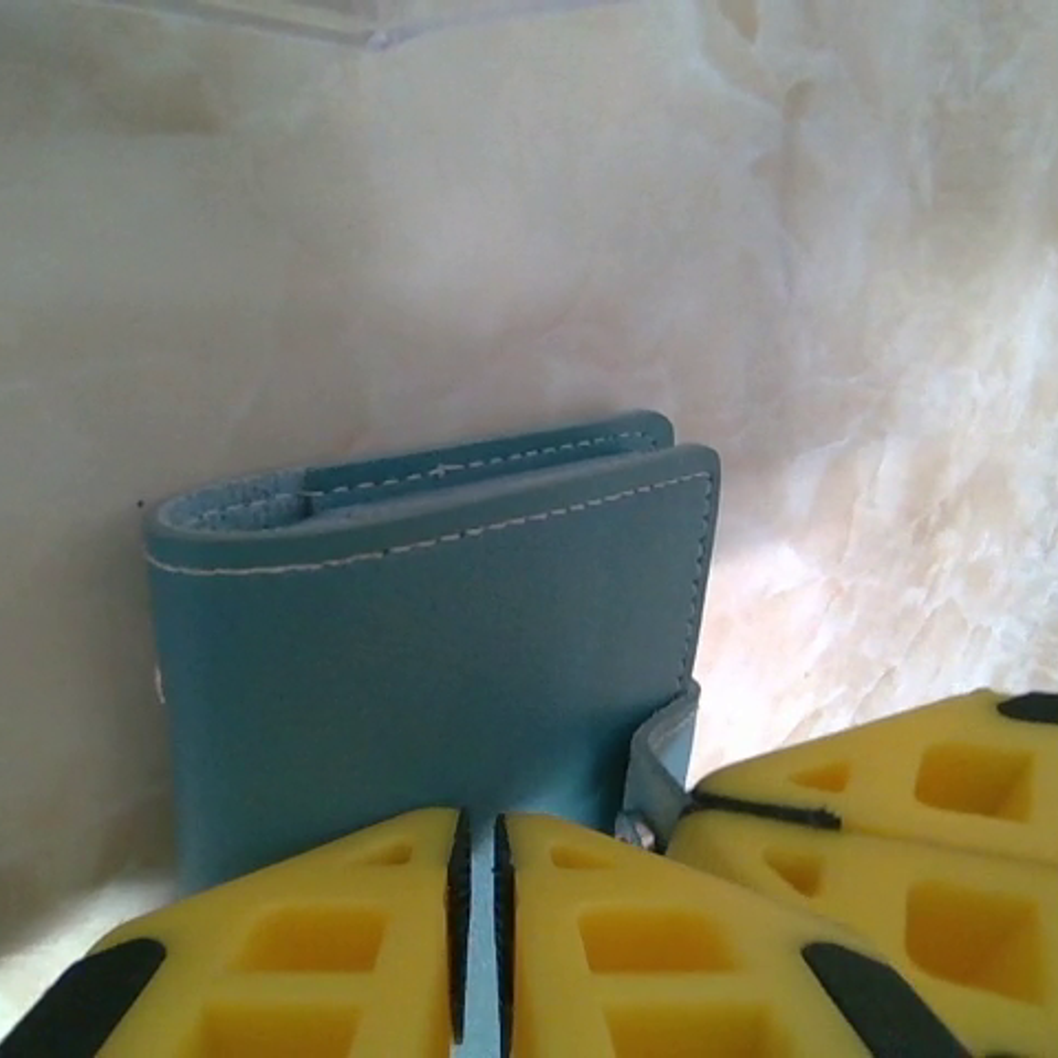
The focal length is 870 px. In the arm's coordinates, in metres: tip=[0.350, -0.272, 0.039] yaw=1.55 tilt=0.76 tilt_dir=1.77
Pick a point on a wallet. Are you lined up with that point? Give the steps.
Wallet: pixel (439, 627)
Spot straight below the gripper: (466, 840)
Error right in the picture ≈ -0.004 m
Error up in the picture ≈ 0.027 m
Picture right, in the arm's axes = (cos(yaw), sin(yaw)) = (cos(1.55), sin(1.55)) = (0.021, 1.000)
Picture up, in the arm's axes = (-sin(yaw), cos(yaw)) = (-1.000, 0.021)
Move = error right * picture right + error up * picture up = -0.004 * (0.021, 1.000) + 0.027 * (-1.000, 0.021) = (-0.027, -0.003) m
New position = tip + move = (0.350, -0.272) + (-0.027, -0.003) = (0.323, -0.275) m
Length of the move = sqrt((-0.027)^2 + (-0.003)^2) = 0.027 m
Lined up (within 0.02 m)? 0.027 >= 0.02, so no
